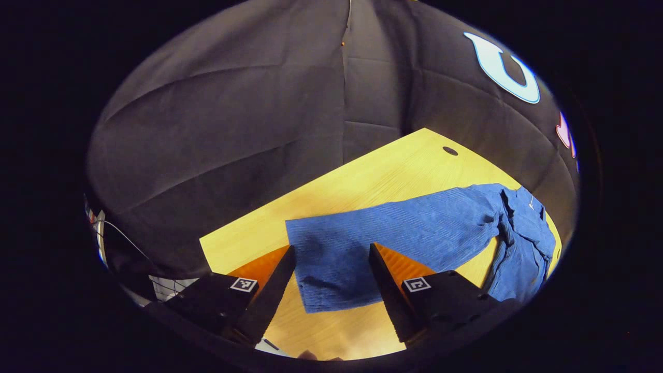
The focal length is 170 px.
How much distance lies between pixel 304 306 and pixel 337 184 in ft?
0.649

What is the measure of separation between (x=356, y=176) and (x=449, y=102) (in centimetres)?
54.4

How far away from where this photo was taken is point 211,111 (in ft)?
1.208

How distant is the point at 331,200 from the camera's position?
0.755 ft

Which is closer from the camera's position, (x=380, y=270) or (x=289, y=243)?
(x=380, y=270)

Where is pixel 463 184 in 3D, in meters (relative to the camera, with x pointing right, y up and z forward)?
(0.284, 0.015, 0.274)

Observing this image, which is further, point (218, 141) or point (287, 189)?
point (287, 189)

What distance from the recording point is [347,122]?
0.725m

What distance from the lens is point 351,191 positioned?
0.805 ft

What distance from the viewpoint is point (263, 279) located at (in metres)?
0.085

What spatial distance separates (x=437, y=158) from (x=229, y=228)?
0.464m

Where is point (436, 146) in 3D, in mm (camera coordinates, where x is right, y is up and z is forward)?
(322, 153, 419)

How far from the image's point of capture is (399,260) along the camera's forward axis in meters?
0.110

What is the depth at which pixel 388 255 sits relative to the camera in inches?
4.79

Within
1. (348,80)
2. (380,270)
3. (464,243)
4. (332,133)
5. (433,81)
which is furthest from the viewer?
(332,133)

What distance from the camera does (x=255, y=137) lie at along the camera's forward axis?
0.529 meters

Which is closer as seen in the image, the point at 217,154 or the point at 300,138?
the point at 217,154

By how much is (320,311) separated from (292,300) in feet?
0.096

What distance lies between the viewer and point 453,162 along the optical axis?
0.347 m

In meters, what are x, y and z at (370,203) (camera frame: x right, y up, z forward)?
(0.055, -0.022, 0.227)

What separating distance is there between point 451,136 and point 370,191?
1.817 feet

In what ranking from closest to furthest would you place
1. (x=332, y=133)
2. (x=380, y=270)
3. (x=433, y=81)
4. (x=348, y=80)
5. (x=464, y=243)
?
(x=380, y=270) → (x=464, y=243) → (x=433, y=81) → (x=348, y=80) → (x=332, y=133)

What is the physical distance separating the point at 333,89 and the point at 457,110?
19.87 inches
